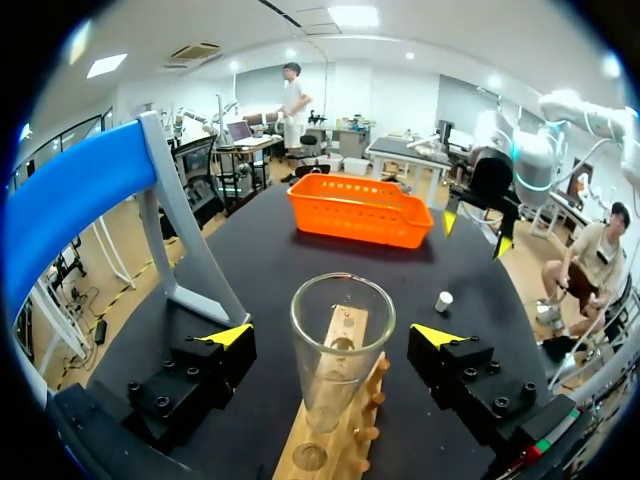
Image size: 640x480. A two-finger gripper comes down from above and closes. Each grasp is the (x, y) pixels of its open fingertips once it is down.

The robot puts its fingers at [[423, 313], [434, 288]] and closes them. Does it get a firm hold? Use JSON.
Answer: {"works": false, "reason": "slips"}

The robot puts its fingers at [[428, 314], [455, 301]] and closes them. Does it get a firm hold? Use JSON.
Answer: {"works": true}

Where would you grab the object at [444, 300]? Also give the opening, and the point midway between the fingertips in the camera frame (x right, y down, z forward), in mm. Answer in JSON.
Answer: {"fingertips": [[430, 299], [452, 312]], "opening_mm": 43, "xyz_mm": [172, 87, 290]}

